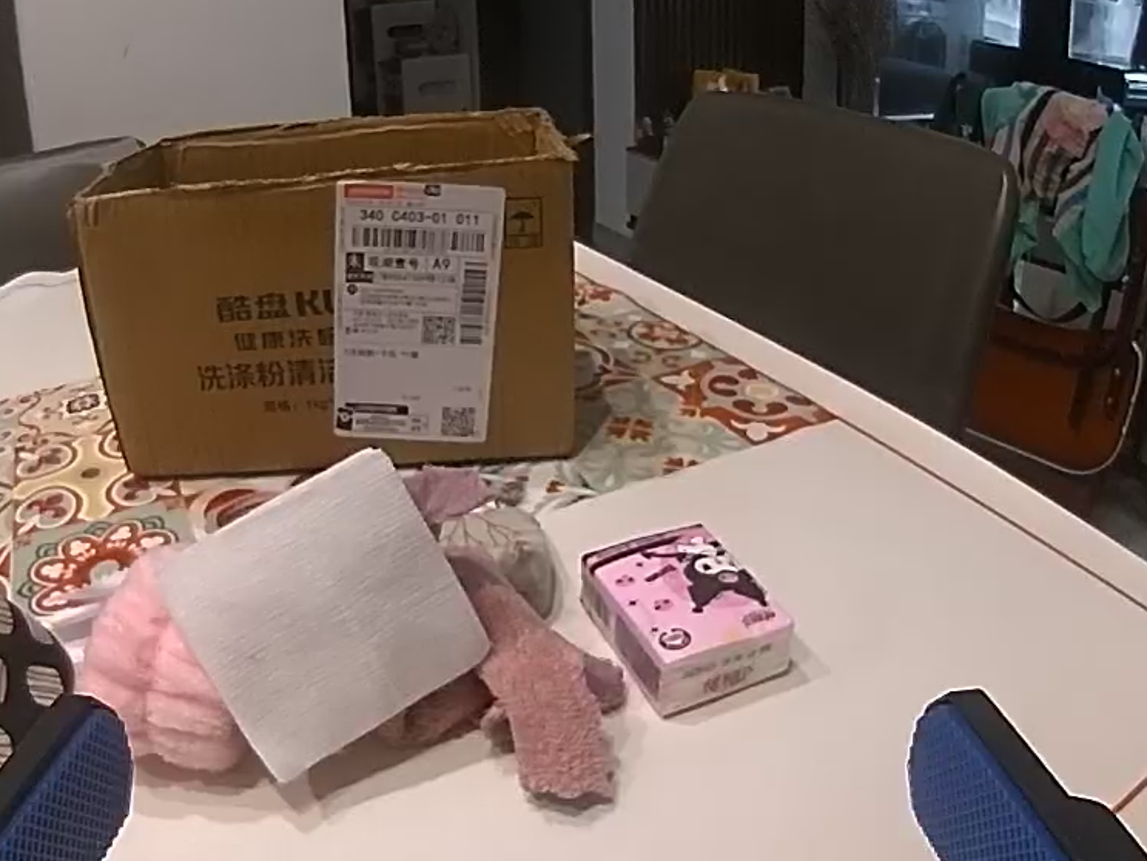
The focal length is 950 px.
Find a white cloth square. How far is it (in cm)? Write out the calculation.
Location: (319, 608)
Edges: (210, 676), (438, 549)
Apparent span = sqrt((438 - 210)^2 + (676 - 549)^2) = 261 px
Real span: about 7.9 cm
Distance from the camera = focal length * real span / apparent span = 950 * 7.9 / 261 = 28.8 cm
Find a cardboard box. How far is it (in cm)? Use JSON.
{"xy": [225, 301], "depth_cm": 41.6}
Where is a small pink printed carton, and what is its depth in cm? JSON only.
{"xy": [697, 628], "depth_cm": 31.1}
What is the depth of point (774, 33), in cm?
284.6
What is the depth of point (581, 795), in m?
0.281
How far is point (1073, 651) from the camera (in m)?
0.320
